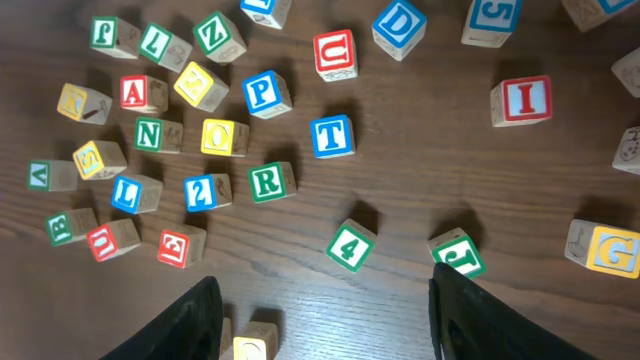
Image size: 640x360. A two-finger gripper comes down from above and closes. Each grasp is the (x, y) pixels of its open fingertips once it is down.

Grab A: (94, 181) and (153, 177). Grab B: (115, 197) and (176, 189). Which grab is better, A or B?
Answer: B

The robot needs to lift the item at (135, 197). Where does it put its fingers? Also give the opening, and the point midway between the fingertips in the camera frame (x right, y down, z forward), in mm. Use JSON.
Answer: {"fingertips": [[140, 164], [148, 222]], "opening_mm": 59, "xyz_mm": [-174, 15, 327]}

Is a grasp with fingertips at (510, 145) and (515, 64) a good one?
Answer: Yes

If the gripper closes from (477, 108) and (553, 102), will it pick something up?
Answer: Yes

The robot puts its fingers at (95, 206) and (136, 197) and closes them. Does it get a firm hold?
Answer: No

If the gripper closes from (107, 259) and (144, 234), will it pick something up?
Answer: Yes

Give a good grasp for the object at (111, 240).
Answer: [[118, 205], [126, 269]]

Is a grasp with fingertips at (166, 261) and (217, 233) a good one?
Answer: Yes

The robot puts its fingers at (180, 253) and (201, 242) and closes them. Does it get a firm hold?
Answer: No

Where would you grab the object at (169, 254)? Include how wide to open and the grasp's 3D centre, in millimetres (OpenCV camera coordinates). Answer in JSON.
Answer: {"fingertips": [[170, 213], [192, 278]], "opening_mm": 68, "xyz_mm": [-134, 67, 319]}

